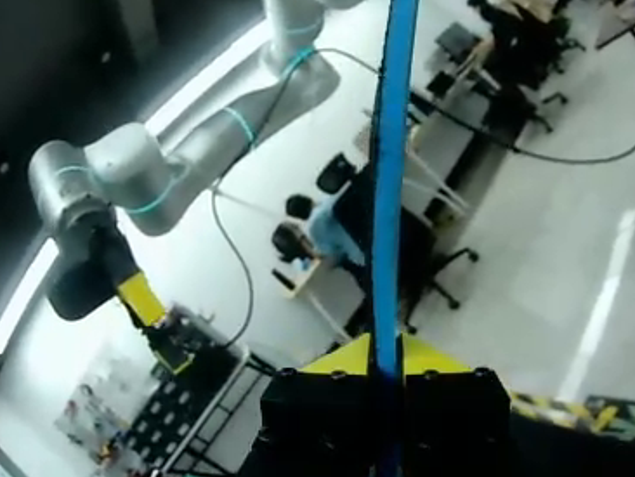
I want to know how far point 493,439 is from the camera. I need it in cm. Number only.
6.0
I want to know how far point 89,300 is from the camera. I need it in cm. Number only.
32.6
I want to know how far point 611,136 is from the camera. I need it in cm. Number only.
152.0
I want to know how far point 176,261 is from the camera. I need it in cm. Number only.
296.5
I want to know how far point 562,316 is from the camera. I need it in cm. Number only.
119.6
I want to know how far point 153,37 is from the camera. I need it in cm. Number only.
245.7
